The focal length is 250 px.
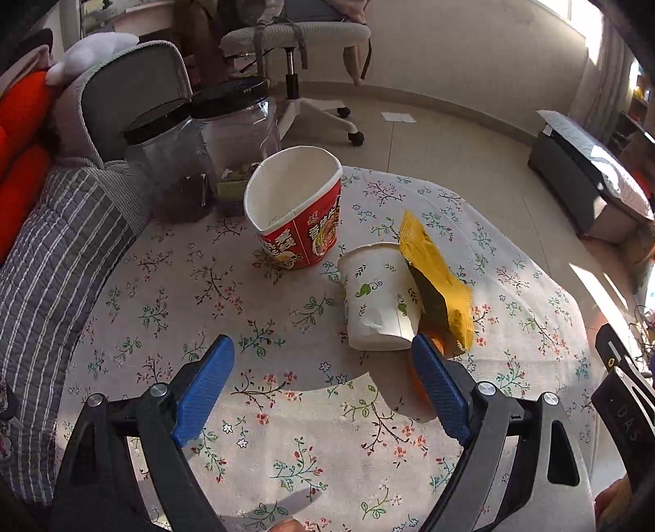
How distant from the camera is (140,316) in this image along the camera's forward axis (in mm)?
224

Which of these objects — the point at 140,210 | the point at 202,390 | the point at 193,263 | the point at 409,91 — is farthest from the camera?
the point at 409,91

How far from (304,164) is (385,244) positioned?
12.3 cm

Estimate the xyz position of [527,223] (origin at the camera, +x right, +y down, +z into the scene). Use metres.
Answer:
(0.713, -0.157, 0.688)

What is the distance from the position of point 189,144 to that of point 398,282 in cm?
27.0

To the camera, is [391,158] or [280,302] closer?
[280,302]

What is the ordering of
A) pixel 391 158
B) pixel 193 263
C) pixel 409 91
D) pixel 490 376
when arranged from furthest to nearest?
pixel 409 91, pixel 391 158, pixel 193 263, pixel 490 376

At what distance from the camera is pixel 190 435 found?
0.059 m

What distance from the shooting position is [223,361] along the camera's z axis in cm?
9.7

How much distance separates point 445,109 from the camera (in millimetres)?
1229

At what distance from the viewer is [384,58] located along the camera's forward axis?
1.095 metres

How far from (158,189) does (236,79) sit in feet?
0.565

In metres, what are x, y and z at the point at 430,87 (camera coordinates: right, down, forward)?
(0.629, -1.088, 1.163)

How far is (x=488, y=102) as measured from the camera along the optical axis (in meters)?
1.087

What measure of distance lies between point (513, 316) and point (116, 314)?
0.461 m

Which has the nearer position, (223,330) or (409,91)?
(223,330)

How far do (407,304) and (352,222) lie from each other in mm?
145

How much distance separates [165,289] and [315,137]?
2.978 feet

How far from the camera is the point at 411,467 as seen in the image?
0.148 m

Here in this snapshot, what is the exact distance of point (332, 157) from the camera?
231mm

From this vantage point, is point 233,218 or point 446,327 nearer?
point 446,327

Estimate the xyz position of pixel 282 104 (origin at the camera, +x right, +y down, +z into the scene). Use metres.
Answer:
(-0.180, -0.656, 0.867)

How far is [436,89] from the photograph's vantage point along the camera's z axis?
1.162 metres
